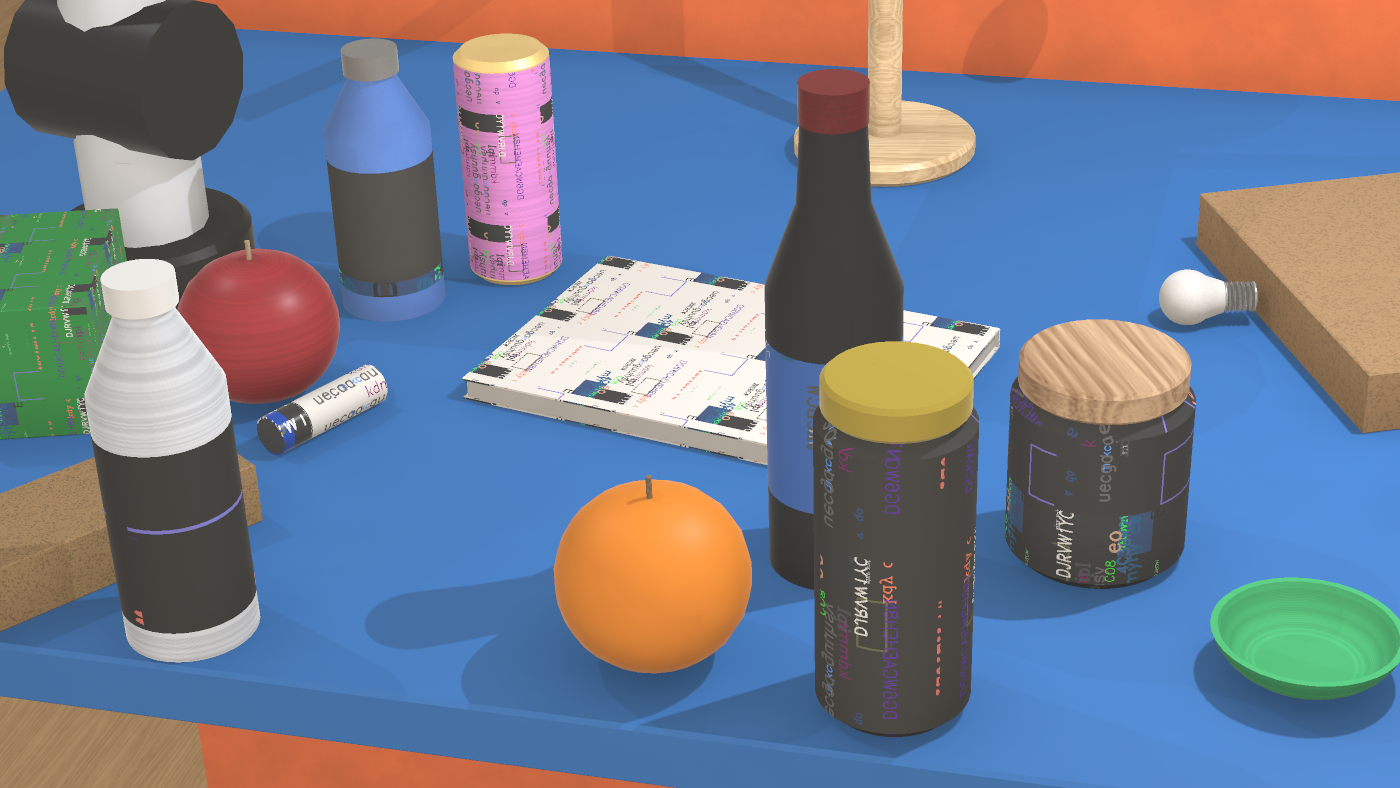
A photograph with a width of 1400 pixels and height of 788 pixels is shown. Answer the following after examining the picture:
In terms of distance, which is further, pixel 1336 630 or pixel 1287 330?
pixel 1287 330

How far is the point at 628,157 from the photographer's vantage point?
4.924 ft

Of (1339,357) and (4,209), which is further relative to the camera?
(4,209)

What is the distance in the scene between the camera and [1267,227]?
51.26 inches

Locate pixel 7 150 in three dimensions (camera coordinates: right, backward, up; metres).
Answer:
(-0.451, -1.542, 0.159)

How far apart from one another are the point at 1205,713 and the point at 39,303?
0.60 metres

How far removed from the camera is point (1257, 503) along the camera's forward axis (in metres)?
1.11

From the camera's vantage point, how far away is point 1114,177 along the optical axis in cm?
145.1

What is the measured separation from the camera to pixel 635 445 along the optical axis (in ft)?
3.87

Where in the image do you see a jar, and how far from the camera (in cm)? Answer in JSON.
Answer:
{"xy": [1099, 453], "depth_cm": 101.4}

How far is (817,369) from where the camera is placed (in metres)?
1.00

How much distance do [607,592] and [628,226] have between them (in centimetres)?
47.9

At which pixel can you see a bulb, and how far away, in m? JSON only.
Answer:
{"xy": [1203, 297], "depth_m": 1.257}

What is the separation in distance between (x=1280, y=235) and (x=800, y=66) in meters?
0.44

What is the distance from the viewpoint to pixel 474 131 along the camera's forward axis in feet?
4.26

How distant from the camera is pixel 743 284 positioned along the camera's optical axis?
1.31m

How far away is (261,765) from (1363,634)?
128.6 cm

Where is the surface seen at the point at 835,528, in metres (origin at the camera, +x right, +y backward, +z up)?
(0.053, -0.922, -0.052)

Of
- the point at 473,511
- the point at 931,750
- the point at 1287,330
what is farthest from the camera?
the point at 1287,330
